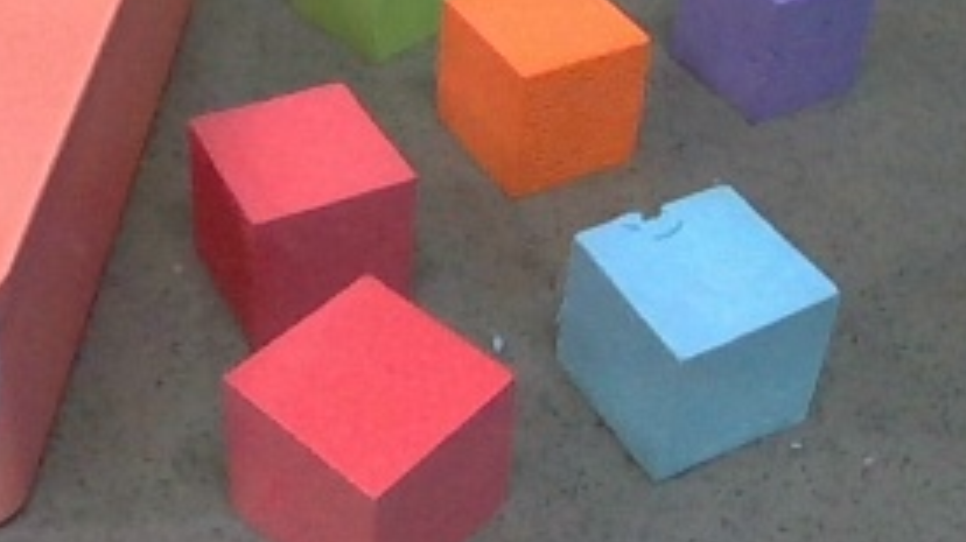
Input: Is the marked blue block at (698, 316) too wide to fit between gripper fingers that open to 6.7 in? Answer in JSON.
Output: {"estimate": false}
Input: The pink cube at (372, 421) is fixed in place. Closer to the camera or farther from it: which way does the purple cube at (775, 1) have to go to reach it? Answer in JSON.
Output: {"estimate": "closer"}
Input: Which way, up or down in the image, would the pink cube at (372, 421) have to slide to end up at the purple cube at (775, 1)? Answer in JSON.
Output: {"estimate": "up"}
